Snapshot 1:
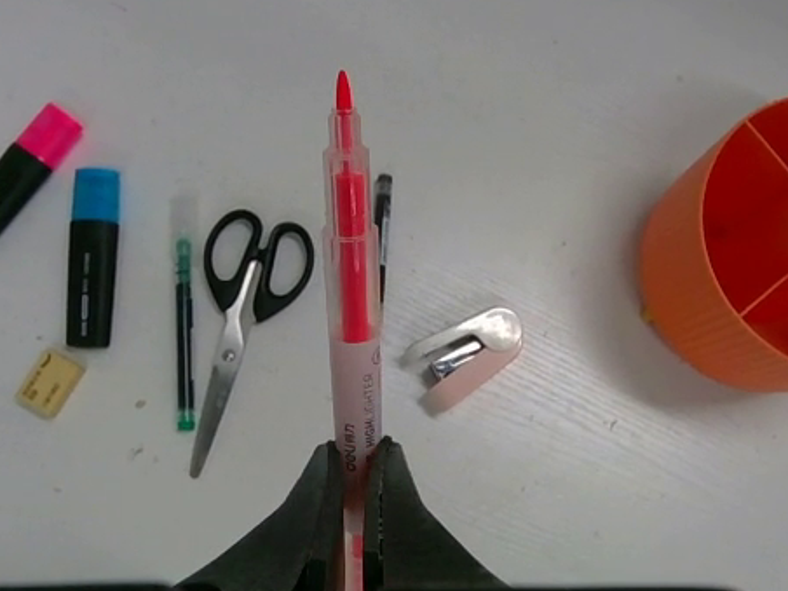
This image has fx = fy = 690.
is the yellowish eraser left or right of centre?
left

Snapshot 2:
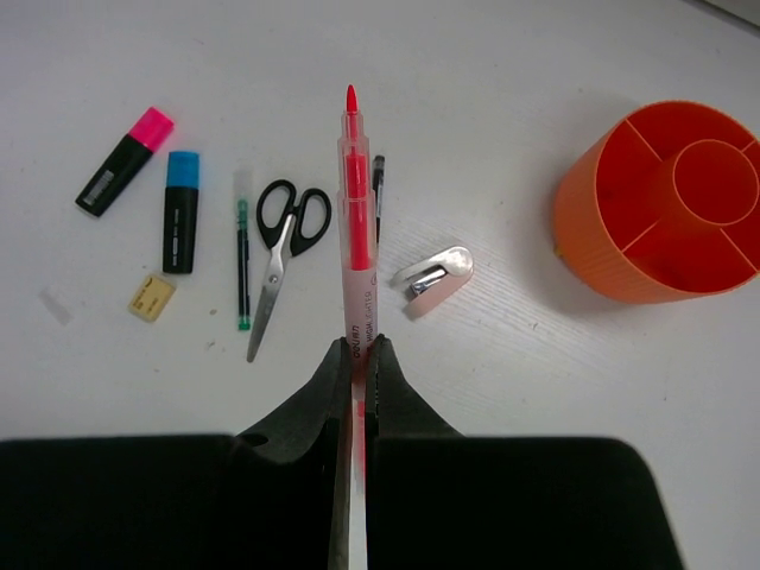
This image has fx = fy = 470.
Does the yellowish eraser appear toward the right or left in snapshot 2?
left

